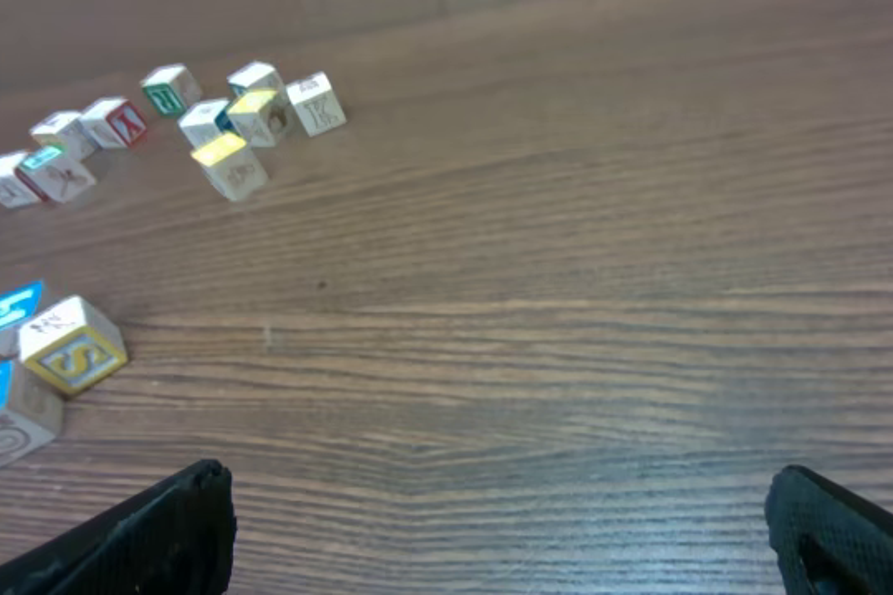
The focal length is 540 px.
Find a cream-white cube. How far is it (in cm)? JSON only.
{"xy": [313, 98], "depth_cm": 38.0}
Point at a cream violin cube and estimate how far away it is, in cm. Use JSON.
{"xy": [171, 85], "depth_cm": 46.6}
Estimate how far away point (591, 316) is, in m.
0.234
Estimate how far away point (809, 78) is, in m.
0.324
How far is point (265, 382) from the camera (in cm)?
24.6
